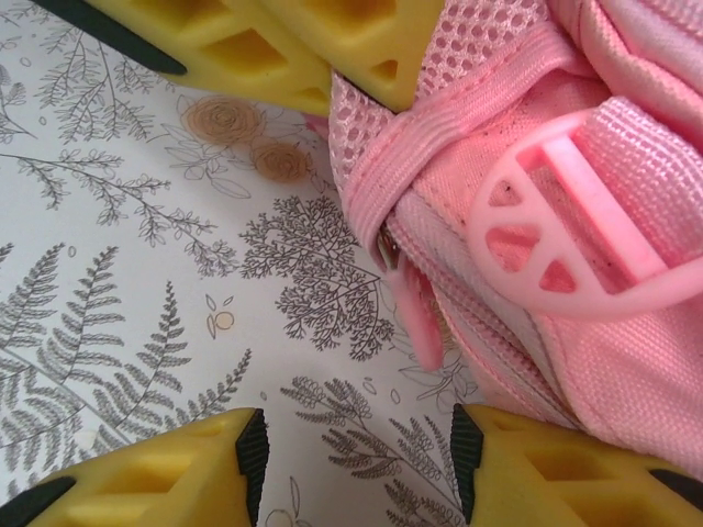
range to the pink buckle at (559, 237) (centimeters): 7
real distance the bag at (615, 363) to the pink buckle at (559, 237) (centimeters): 2
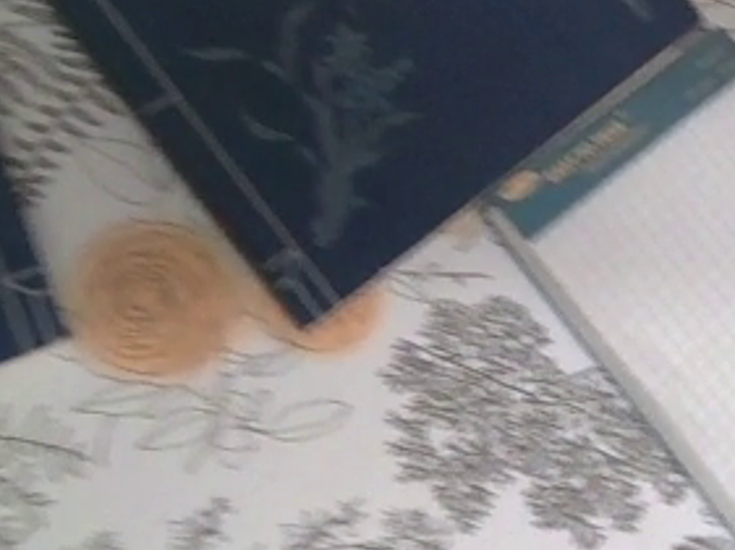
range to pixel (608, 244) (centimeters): 27
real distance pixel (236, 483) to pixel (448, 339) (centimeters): 6
